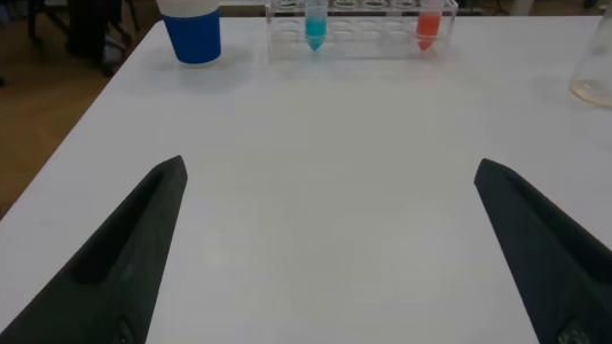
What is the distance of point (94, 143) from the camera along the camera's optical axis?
0.367 m

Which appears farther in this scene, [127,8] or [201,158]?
[127,8]

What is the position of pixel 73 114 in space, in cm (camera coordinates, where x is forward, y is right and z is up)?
(171.3, -108.3, 26.9)

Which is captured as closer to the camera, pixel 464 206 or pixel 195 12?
pixel 464 206

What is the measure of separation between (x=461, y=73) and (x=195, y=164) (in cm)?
35.0

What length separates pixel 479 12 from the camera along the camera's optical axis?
9.059 feet

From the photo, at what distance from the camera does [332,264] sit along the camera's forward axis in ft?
0.864

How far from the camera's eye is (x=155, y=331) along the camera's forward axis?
0.226 meters

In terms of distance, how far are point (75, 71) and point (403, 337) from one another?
7.680ft

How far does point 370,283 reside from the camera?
0.252 meters

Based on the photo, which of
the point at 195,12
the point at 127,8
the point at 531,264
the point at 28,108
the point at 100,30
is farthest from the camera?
the point at 127,8

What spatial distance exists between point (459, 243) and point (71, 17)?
235.5 centimetres

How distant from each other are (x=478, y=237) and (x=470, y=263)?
0.027 metres

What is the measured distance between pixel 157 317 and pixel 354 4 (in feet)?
1.474

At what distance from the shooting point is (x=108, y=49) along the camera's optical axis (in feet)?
6.723

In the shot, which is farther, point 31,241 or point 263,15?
point 263,15

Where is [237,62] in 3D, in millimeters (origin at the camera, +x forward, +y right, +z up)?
(499, -91, 146)

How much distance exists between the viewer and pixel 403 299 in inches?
9.57

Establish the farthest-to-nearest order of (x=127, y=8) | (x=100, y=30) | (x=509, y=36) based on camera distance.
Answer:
(x=127, y=8) → (x=100, y=30) → (x=509, y=36)

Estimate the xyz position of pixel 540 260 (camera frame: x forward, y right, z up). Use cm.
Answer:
(9.3, 5.9, -2.2)

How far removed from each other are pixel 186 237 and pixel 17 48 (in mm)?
2734

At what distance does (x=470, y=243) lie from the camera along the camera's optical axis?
0.278 meters

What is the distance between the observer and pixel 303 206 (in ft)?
1.001
